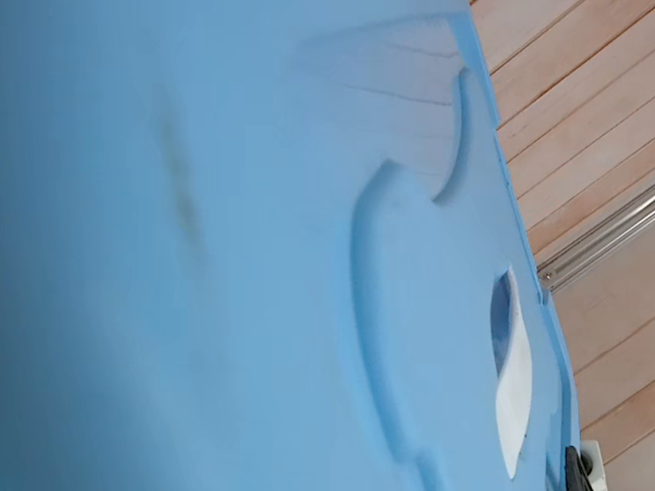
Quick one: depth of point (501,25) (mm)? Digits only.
569
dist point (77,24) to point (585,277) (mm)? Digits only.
880
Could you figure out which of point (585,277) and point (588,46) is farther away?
point (585,277)
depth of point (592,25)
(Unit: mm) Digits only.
601
